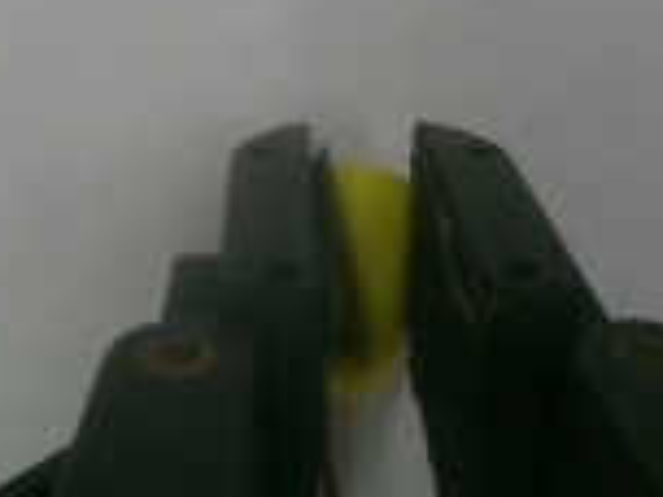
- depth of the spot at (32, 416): 108 millimeters
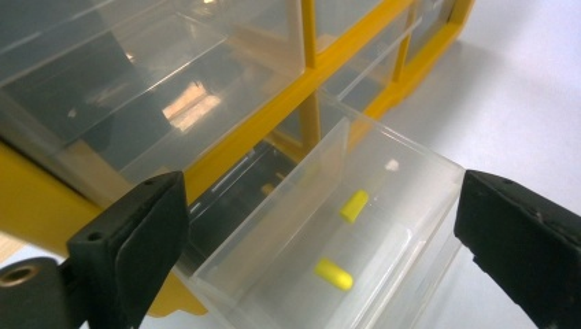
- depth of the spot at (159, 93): 105 millimeters
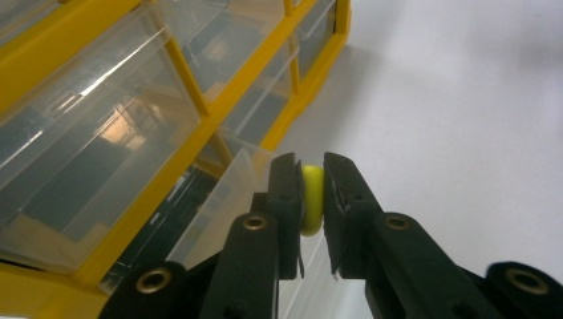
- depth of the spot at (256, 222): 73 millimeters
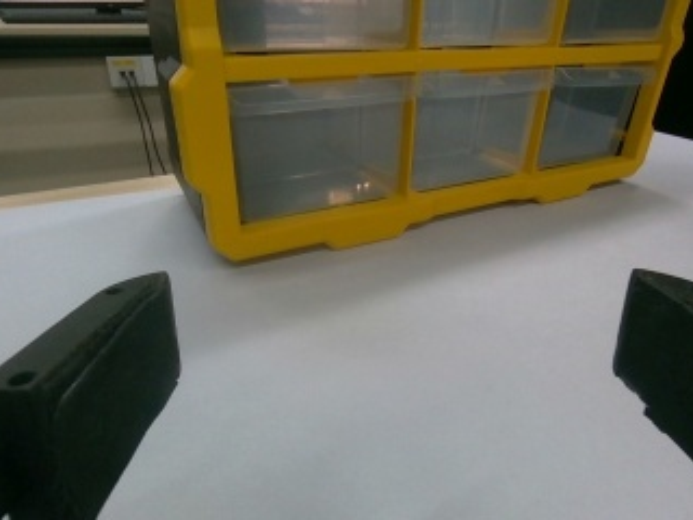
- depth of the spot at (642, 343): 85 millimeters
